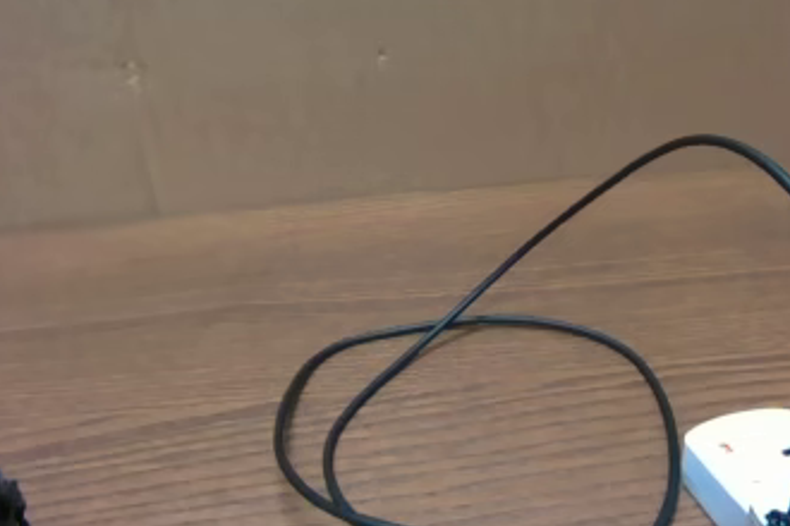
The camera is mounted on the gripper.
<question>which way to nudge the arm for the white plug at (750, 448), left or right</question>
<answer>Right, as far as I can tell.</answer>
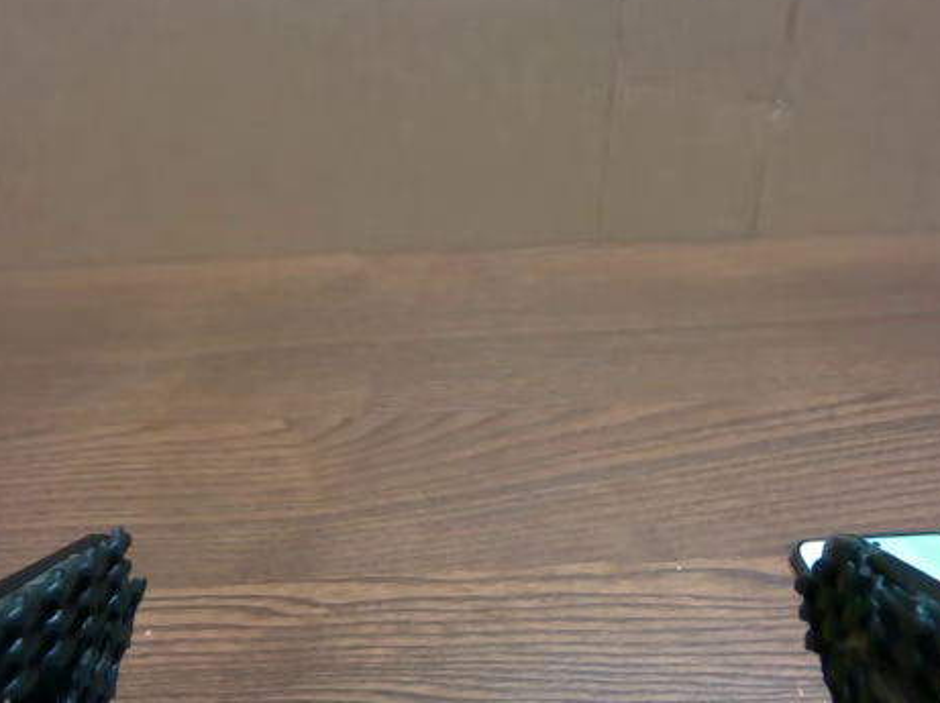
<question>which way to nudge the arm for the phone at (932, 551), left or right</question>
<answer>Right, as far as I can tell.</answer>
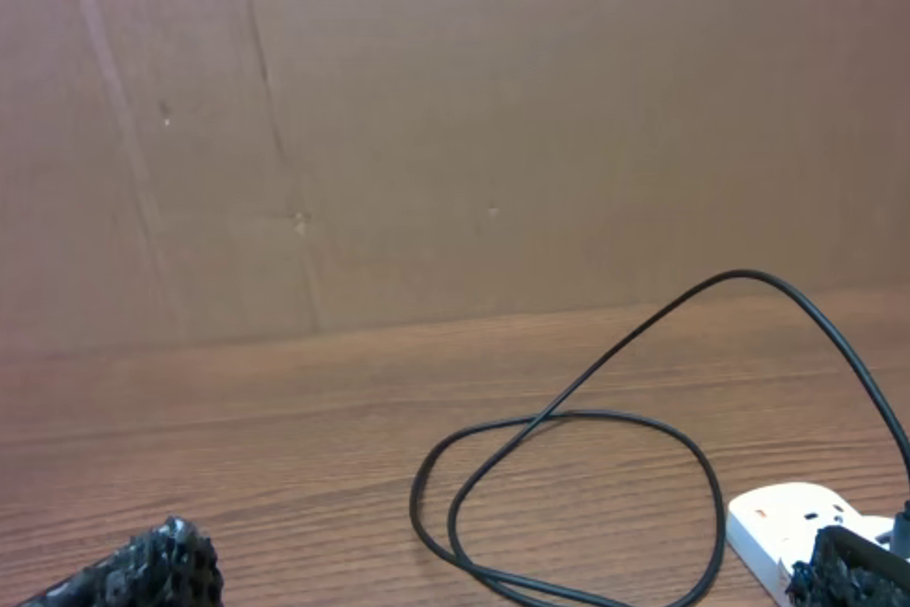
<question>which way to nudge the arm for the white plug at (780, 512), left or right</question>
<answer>Right, as far as I can tell.</answer>
